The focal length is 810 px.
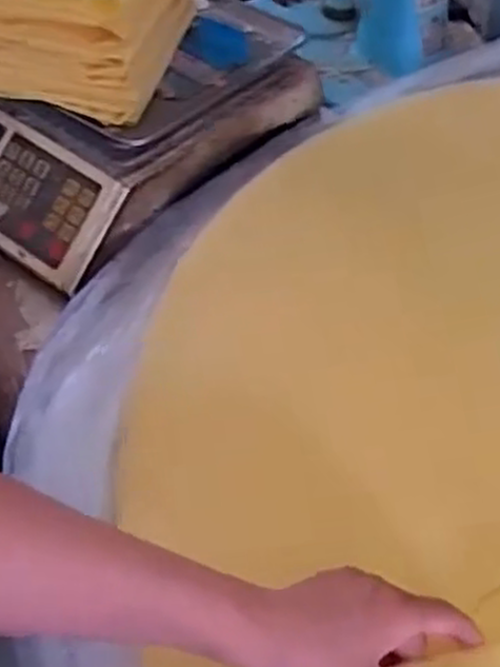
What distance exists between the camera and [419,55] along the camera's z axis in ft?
2.610

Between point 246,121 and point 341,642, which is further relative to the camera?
point 246,121

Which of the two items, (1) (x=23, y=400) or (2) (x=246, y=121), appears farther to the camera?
(2) (x=246, y=121)

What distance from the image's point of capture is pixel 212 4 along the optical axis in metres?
0.766

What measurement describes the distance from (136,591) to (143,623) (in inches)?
0.73

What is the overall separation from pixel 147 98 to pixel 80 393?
244 mm

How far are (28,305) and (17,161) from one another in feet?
0.387

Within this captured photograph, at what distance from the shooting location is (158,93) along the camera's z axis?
2.217 ft

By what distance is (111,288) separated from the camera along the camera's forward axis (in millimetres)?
628

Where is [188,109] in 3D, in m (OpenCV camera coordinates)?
(-0.048, -0.184, 0.670)

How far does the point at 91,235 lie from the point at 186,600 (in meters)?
0.333

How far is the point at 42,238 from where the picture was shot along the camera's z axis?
25.96 inches

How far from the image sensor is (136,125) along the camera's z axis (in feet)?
2.108

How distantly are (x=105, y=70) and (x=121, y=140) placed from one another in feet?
0.176

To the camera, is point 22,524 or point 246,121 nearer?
point 22,524

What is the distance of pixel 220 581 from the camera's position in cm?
40.9

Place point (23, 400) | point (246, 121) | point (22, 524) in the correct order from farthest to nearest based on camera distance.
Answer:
point (246, 121) > point (23, 400) > point (22, 524)

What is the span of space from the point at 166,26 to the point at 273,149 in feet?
0.456

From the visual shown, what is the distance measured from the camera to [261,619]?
0.398 m

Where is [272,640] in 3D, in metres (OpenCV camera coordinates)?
(0.012, 0.149, 0.396)

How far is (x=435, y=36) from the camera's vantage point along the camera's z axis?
0.795m

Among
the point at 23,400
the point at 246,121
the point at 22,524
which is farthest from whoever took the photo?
the point at 246,121

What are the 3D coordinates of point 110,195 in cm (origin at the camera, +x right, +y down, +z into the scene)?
(-10.6, -10.7, 64.0)
